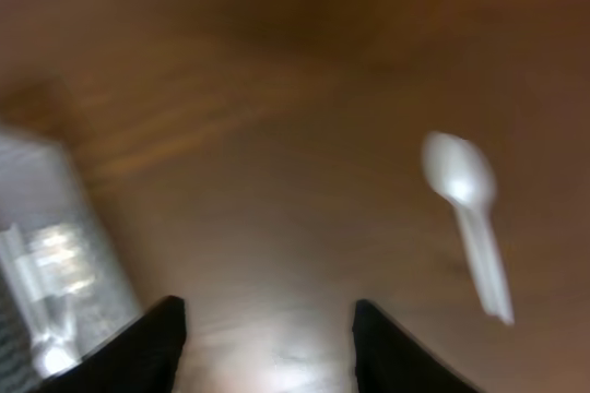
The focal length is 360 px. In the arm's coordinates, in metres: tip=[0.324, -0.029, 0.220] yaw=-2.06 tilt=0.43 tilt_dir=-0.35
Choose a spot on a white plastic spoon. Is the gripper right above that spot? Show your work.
White plastic spoon: at (456, 165)
Where the gripper would land: (283, 231)
Gap right in the picture ≈ 0.152 m
Gap up in the picture ≈ 0.062 m
Picture right, in the arm's axes = (cos(yaw), sin(yaw)) = (cos(-2.06), sin(-2.06)) = (-0.470, -0.883)
Picture up, in the arm's axes = (-sin(yaw), cos(yaw)) = (0.883, -0.470)
Move = gap right · picture right + gap up · picture up = 0.152 · (-0.470, -0.883) + 0.062 · (0.883, -0.470) = (-0.017, -0.163) m
Goal = tip + move = (0.324, -0.029) + (-0.017, -0.163) = (0.307, -0.192) m
Length of the move = √((-0.017)² + (-0.163)²) = 0.164 m
Lined up (within 0.02 m)? 0.164 ≥ 0.02, so no
